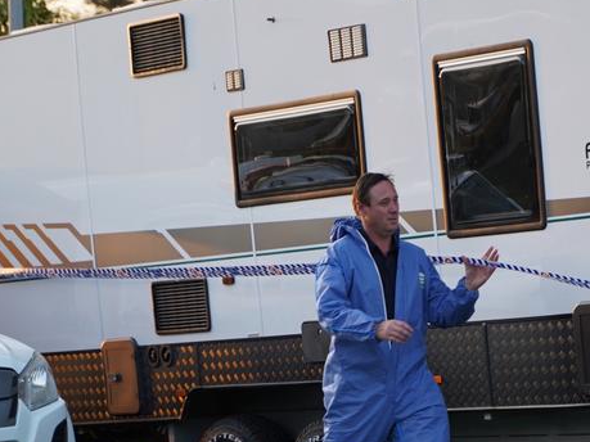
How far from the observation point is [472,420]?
10.0 meters

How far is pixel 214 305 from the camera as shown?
11.1 meters

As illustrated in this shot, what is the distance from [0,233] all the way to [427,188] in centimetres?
371

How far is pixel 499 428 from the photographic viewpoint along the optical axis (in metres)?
9.90

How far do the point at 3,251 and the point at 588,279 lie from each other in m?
4.75

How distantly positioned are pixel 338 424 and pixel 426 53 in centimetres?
203

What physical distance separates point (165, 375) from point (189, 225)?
2.89 ft

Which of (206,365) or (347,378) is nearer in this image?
(347,378)

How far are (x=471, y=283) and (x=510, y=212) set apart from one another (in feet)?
2.56

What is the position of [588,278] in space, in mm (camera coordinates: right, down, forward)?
(1334, 260, 9000)

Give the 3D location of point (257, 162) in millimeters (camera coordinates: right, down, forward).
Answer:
(-199, -316, 10830)

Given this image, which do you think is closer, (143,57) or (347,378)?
(347,378)

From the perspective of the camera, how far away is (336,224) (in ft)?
29.1

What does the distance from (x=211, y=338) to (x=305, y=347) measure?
3.01 ft

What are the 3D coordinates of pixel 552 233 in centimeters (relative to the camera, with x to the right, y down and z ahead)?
(119, 6, 916)

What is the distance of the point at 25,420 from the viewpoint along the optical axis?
9.39 meters

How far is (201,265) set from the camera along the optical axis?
11.2m

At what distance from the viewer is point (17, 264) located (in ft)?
40.7

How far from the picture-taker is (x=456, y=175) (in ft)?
31.7

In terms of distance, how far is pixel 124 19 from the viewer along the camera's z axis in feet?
38.3
